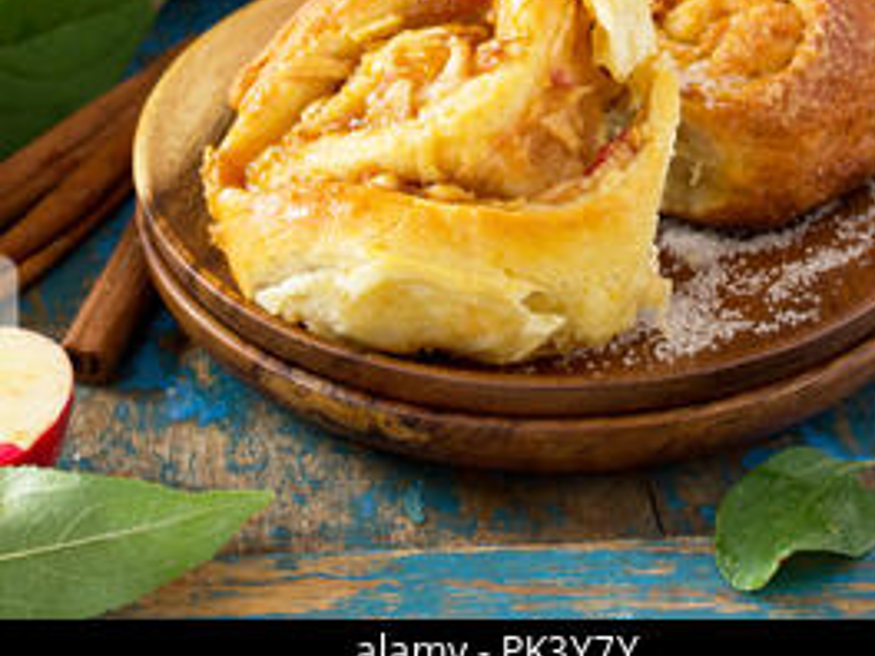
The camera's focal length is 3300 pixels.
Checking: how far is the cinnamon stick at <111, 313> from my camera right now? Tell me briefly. I'd estimate 61.4 cm.
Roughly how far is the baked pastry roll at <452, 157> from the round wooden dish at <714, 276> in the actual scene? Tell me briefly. Just about 6.0 cm.
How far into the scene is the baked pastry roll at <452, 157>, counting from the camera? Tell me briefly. 56.7 cm from the camera.
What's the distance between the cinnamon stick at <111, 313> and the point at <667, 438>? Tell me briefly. Just about 11.3 cm.
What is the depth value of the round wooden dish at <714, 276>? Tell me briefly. The depth is 59.6 cm.
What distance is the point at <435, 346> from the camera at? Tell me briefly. Depth: 56.9 cm.
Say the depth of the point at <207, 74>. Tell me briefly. 64.1 cm or so.
